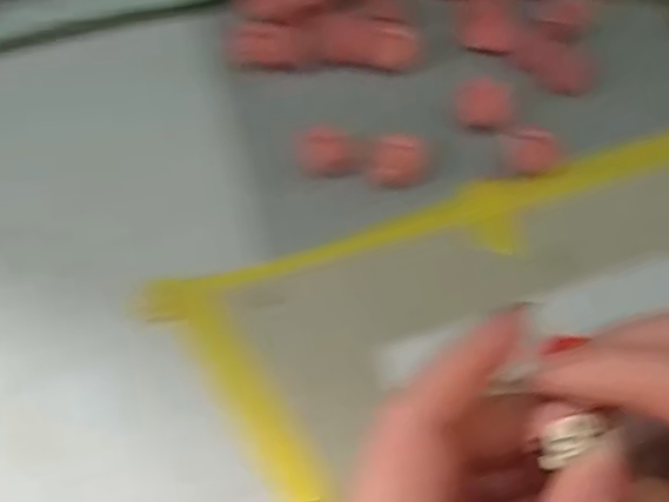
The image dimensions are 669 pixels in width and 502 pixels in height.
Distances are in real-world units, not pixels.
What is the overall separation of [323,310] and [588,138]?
0.414ft

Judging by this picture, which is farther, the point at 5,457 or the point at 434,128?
the point at 434,128

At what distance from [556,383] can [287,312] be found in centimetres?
10.7

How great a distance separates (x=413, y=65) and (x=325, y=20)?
43mm

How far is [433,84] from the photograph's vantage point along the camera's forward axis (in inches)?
11.52

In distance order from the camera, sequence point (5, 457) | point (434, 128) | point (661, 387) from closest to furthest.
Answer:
point (661, 387) → point (5, 457) → point (434, 128)

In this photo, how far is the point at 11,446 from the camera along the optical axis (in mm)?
262

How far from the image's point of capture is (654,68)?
30.4 centimetres

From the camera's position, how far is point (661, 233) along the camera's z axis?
278 mm

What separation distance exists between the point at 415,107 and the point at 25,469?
189mm

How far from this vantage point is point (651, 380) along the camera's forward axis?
0.602 feet

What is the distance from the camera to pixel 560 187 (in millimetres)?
288

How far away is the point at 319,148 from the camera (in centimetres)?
29.3

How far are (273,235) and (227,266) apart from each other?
0.021 meters

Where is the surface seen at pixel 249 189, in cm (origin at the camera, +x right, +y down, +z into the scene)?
(-3.3, -2.4, 29.4)

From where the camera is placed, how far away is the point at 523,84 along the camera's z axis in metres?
0.296

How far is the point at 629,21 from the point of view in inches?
12.18

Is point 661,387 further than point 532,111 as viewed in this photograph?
No

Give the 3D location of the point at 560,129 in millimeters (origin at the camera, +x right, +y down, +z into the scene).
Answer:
(90, -48, 293)

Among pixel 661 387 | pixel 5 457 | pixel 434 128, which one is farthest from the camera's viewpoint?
pixel 434 128

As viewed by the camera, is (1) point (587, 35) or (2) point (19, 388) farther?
(1) point (587, 35)

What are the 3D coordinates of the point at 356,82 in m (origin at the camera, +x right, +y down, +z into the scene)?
(0.009, -0.067, 0.296)

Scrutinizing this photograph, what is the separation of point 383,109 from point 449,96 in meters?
0.026
